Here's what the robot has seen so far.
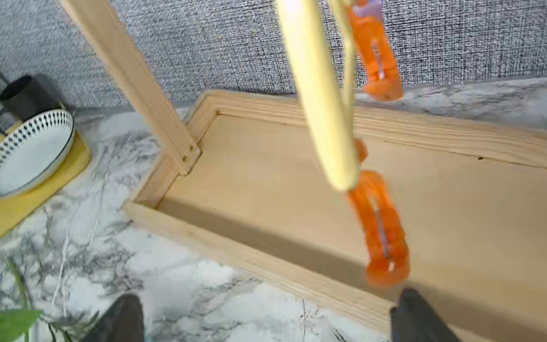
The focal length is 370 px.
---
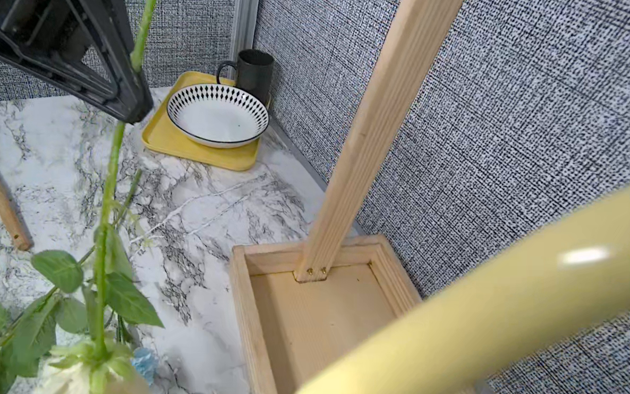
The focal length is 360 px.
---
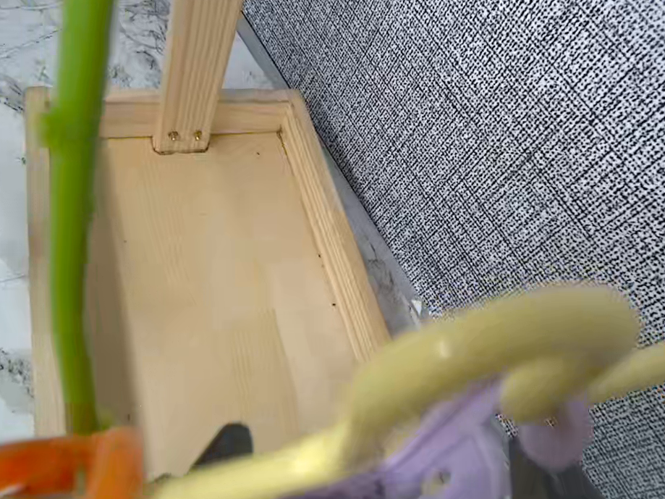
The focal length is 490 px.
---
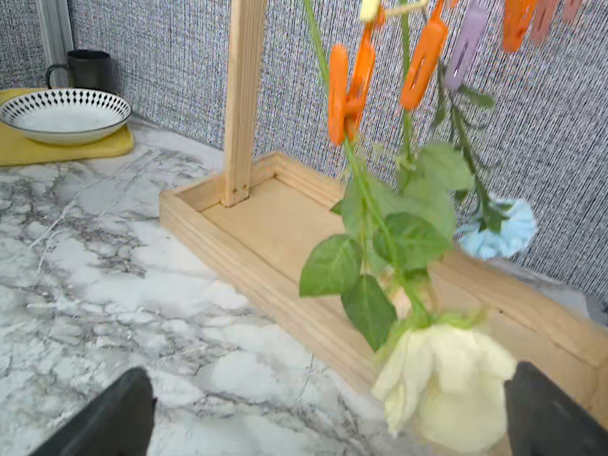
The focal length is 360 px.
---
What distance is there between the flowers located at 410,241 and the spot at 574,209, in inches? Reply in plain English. 17.4 inches
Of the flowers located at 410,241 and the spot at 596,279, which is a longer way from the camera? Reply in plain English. The spot at 596,279 is farther.
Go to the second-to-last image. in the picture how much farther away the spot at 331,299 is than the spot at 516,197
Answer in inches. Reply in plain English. It's 2.7 inches farther away.
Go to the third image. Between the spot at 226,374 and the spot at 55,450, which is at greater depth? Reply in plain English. The spot at 226,374 is more distant.
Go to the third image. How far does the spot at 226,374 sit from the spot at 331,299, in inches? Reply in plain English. Looks like 4.2 inches.
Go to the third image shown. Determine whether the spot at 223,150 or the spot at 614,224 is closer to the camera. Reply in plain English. It's the spot at 614,224.
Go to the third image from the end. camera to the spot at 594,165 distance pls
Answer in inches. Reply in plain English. Looks like 15.8 inches.
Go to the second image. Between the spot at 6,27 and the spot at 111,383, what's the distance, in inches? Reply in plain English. Roughly 7.5 inches in a straight line.
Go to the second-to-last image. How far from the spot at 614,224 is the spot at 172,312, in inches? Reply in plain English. Around 13.4 inches.
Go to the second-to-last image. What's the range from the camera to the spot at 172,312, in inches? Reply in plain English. Around 16.2 inches.
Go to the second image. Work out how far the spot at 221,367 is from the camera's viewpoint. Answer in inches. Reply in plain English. 15.9 inches or so.
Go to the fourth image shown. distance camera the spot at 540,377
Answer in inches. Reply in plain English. The camera is 3.5 inches from the spot at 540,377.
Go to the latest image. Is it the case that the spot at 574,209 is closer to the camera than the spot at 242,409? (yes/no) no
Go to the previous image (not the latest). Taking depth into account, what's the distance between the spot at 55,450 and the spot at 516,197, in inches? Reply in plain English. Estimated: 14.3 inches.
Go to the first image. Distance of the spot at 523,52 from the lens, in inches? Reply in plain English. Somewhere near 19.9 inches.
